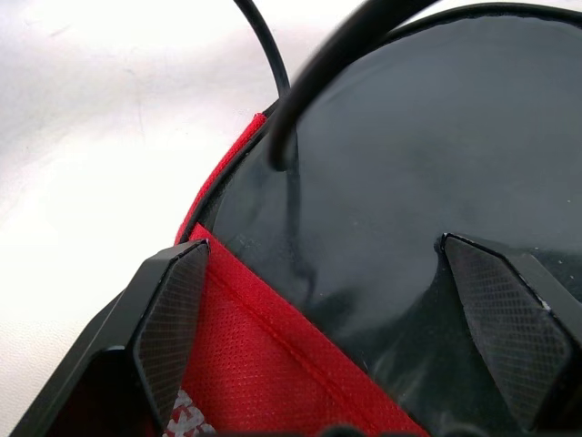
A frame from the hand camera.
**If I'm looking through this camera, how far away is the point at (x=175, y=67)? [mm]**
187 millimetres or so.

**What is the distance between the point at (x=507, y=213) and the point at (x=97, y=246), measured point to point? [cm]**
roughly 14 centimetres

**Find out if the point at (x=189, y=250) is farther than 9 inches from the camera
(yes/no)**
No.

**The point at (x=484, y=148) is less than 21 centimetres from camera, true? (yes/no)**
Yes.

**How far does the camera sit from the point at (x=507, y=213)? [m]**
Roughly 0.10 metres from the viewpoint.

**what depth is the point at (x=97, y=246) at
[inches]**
Looks like 5 inches.

